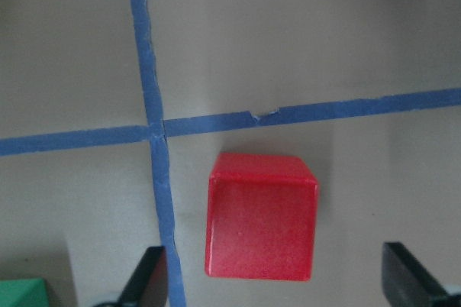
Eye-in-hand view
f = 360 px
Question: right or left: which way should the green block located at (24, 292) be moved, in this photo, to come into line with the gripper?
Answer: right

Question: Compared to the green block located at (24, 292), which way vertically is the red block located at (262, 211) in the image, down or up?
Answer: up

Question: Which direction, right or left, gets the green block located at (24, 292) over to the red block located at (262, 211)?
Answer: right

